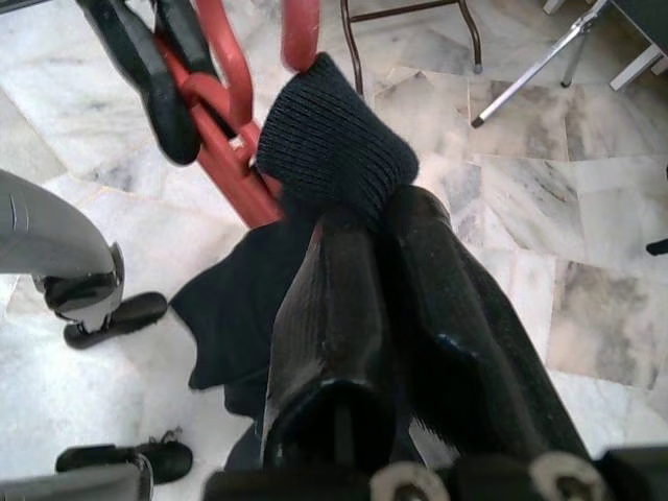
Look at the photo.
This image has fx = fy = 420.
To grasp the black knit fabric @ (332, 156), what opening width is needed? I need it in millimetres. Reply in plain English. roughly 23 millimetres
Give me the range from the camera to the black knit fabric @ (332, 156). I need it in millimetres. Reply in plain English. Around 84 millimetres.
